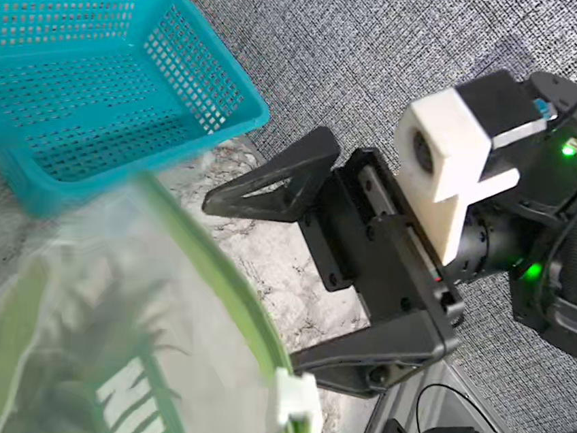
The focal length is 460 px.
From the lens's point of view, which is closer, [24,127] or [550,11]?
[24,127]

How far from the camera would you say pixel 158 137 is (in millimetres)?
615

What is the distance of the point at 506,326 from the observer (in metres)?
0.729

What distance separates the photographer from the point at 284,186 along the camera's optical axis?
0.267 meters

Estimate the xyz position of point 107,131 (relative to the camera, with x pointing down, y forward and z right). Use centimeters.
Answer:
(-9.9, 56.5, -22.8)

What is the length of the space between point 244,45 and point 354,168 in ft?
1.863

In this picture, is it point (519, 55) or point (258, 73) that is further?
point (258, 73)

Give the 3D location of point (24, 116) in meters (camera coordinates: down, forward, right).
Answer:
(-0.105, 0.502, -0.298)

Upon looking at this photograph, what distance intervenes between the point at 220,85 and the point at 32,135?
0.252m

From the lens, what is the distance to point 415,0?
0.621 metres

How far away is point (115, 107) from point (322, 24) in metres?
0.323

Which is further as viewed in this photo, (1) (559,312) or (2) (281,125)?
(2) (281,125)

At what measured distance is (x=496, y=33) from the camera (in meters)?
0.593

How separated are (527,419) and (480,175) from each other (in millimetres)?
733

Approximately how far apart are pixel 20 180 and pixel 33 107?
0.453 feet

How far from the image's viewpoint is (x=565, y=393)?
2.375 feet

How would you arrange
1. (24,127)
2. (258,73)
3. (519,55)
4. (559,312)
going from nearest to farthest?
1. (559,312)
2. (24,127)
3. (519,55)
4. (258,73)

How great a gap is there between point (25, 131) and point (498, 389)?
784 millimetres

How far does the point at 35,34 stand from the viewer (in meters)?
0.537

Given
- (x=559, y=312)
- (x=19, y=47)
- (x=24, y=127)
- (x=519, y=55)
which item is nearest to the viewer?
(x=559, y=312)

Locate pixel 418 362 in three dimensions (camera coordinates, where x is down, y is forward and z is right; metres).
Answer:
(0.060, 0.204, 0.057)

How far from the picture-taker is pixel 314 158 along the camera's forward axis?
24.9 cm

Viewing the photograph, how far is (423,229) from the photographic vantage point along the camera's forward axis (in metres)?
0.229
